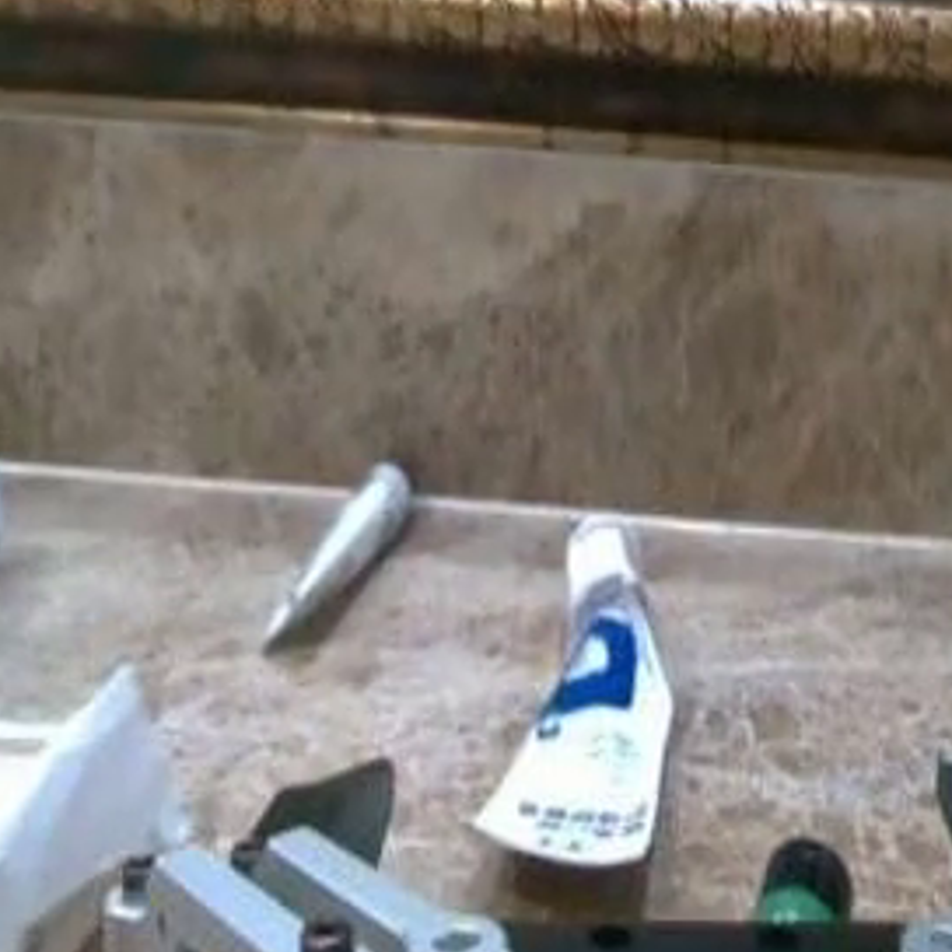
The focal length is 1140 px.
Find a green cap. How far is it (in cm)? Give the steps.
Location: (796, 880)
Endpoints: (764, 880), (852, 880)
Span in the image = 852 - 764 = 88 px
Actual span ~ 2.2 cm
Depth = focal length * actual span / span in the image = 1140 * 2.2 / 88 = 28.5 cm
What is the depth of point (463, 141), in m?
0.49
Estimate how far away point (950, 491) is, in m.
0.51
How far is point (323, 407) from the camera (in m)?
0.52
